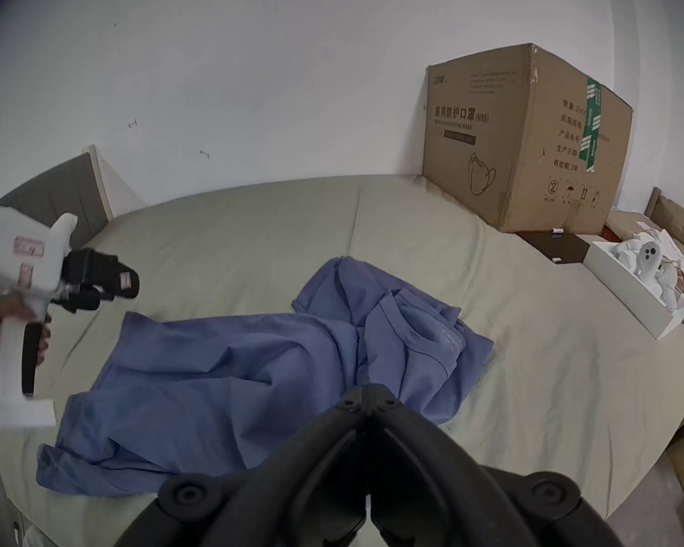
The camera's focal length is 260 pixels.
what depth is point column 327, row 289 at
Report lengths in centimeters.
36 cm
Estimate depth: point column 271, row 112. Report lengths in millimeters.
869 mm
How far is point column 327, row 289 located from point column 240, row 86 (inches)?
37 in
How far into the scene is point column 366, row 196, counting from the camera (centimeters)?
78 cm
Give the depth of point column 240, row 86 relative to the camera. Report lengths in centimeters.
79 cm
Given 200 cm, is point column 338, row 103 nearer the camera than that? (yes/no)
yes
